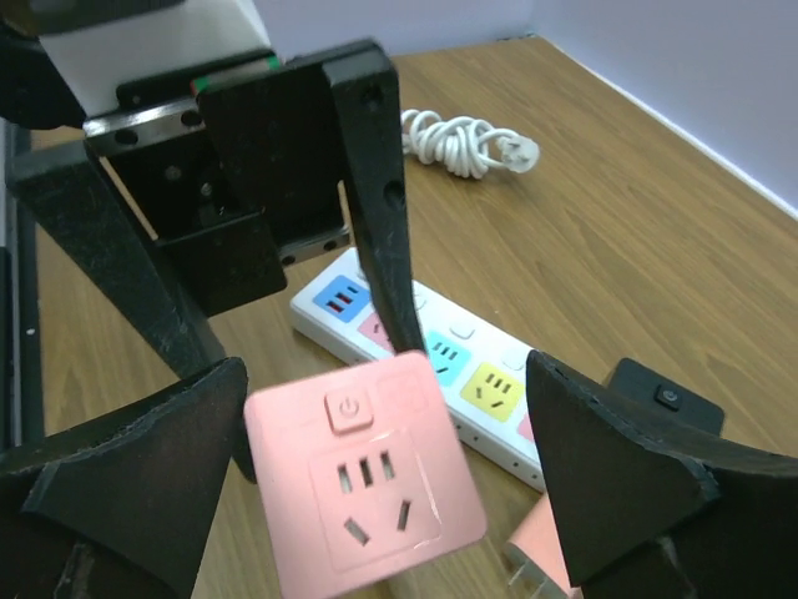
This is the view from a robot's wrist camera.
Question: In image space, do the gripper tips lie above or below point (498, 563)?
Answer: In the image, the gripper tips are above point (498, 563).

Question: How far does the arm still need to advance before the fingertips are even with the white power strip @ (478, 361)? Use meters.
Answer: About 0.104 m along the axis.

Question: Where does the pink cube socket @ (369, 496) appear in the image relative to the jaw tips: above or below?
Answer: In the image, the pink cube socket @ (369, 496) is below the jaw tips.

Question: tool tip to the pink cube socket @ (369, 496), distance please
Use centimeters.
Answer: Around 3.7 cm, I'd say.

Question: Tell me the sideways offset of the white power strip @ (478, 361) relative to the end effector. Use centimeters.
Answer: 5.8 cm to the right.

